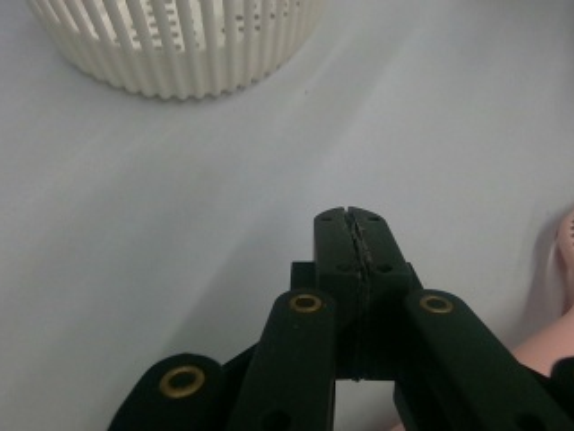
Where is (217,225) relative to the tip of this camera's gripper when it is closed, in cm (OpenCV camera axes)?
(-4.5, -0.4, 4.6)

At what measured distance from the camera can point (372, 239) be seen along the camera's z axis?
3.49 inches

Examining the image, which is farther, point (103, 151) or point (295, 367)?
point (103, 151)

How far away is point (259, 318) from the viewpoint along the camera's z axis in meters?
0.14

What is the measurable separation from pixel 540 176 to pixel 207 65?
0.535 feet

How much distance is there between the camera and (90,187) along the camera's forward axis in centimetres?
16.2

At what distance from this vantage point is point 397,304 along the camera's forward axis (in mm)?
75

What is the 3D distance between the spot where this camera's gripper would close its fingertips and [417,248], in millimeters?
61

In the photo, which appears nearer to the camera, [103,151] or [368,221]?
[368,221]

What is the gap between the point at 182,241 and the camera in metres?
0.15

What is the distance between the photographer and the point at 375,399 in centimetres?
13.0

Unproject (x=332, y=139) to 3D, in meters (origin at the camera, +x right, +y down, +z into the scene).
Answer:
(0.022, -0.036, 0.182)

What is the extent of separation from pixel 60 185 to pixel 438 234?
0.16 metres

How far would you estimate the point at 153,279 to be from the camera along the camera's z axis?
0.15 m

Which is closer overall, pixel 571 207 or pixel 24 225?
pixel 24 225

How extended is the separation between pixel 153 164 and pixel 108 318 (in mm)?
65

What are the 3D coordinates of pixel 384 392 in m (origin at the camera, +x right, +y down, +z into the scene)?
(0.034, 0.061, 0.132)

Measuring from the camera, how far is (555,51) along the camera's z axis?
0.727 ft

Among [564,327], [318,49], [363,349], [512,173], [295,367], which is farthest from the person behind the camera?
[318,49]

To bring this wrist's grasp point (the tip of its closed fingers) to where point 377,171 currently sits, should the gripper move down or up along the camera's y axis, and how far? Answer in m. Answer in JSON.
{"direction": "up", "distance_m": 0.028}

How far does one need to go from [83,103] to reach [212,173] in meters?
0.07

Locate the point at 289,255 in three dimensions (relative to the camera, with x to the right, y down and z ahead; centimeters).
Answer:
(0.1, 1.6, 15.5)

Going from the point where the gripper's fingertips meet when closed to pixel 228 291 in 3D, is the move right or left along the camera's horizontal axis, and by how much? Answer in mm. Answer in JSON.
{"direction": "left", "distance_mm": 39}

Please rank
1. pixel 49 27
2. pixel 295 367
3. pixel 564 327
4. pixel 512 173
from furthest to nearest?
1. pixel 512 173
2. pixel 49 27
3. pixel 564 327
4. pixel 295 367

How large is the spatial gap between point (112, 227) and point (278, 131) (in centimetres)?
8.1

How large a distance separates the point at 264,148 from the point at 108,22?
7.4cm

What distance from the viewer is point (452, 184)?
6.91 inches
